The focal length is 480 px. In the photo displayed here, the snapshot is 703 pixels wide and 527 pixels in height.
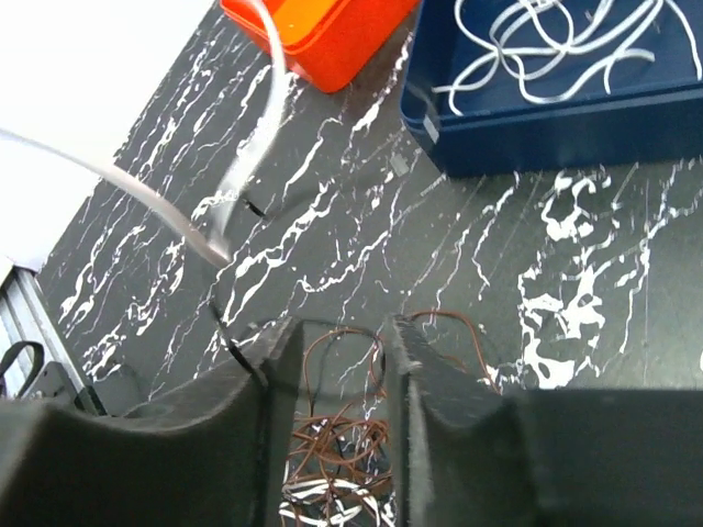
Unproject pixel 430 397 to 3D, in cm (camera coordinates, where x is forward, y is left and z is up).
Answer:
(7.6, -1.3, -2.2)

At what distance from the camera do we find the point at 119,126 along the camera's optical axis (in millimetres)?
655

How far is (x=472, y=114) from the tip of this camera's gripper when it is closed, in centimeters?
16.4

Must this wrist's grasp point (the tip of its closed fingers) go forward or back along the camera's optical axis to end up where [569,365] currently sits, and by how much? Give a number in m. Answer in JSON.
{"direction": "forward", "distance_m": 0.092}

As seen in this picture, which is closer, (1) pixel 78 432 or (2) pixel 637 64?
(1) pixel 78 432

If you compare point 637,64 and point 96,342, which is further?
point 96,342

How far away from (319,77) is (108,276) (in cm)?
31.9

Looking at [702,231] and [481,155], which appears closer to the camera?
[702,231]

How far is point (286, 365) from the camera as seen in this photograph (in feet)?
0.34

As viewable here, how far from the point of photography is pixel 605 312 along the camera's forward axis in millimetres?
240

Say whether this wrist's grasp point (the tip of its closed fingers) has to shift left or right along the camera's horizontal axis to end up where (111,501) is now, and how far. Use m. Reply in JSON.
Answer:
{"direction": "left", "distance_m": 0.017}

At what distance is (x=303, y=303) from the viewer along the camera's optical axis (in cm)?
35.7

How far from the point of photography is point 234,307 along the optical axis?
39.7 cm

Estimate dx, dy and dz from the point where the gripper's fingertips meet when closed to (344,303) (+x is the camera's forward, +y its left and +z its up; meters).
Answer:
(0.187, 0.001, -0.009)

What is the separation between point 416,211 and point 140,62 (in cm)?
51.7

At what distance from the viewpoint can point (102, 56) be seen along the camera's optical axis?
0.62 meters

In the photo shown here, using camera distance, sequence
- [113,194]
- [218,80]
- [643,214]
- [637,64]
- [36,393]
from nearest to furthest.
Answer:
[643,214], [637,64], [36,393], [218,80], [113,194]

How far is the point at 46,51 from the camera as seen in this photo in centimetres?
58.3

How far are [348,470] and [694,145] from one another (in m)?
0.26

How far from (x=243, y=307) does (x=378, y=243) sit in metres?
0.13

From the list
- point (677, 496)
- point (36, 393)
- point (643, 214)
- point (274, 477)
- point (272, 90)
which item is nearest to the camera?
point (677, 496)

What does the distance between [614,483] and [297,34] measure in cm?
53.4

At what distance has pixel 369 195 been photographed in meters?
0.36

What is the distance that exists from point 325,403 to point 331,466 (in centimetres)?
3.9

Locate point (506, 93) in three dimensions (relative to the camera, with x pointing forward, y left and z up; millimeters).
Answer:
(321, -106, 115)

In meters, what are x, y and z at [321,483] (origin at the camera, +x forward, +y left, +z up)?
(0.293, 0.019, -0.136)

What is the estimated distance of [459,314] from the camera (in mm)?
284
